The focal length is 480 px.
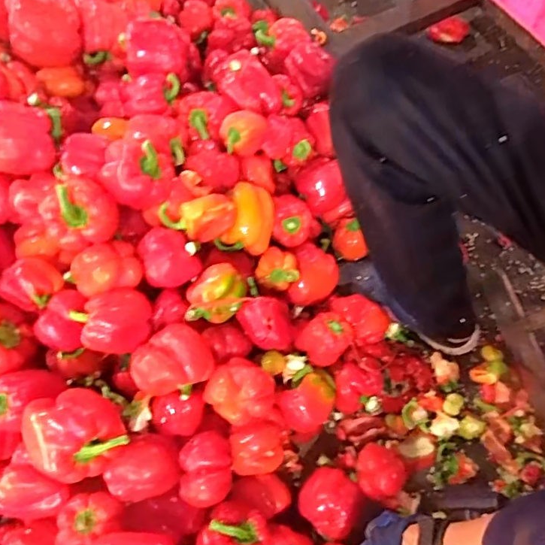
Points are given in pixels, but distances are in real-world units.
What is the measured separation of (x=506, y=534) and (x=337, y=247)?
1.677ft

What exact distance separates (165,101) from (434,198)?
0.397 m

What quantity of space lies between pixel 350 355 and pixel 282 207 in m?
0.232

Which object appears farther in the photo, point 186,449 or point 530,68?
point 530,68

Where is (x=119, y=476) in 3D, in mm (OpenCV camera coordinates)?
(-169, 227, 541)

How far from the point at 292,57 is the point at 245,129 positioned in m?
0.203

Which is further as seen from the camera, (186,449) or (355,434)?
(355,434)

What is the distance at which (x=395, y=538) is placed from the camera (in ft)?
1.504

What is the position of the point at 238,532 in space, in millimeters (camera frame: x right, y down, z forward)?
(-36, 286, 522)

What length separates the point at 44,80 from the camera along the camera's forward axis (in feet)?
2.469

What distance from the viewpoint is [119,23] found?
766 millimetres

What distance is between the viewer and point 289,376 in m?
0.642

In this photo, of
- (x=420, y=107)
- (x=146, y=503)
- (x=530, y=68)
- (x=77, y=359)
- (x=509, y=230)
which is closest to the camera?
(x=420, y=107)

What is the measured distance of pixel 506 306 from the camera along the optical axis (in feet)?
2.326

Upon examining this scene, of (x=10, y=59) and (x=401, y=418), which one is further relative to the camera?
(x=10, y=59)

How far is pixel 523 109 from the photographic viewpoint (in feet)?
1.470

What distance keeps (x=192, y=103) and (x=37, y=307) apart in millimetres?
342

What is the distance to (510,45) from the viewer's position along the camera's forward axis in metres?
0.956

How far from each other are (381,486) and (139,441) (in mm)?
299

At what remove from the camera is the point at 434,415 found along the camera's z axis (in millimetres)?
659

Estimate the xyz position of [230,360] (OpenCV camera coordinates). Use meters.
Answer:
(-0.052, 0.112, 0.608)

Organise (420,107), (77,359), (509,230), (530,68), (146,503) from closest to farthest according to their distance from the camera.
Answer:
(420,107)
(509,230)
(146,503)
(77,359)
(530,68)

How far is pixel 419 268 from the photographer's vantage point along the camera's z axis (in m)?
0.615
